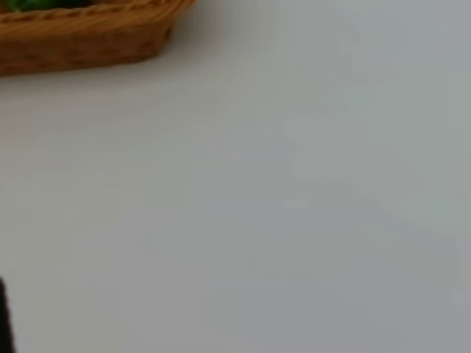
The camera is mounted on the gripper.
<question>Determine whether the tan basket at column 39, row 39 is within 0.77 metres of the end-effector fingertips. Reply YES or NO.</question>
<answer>YES</answer>
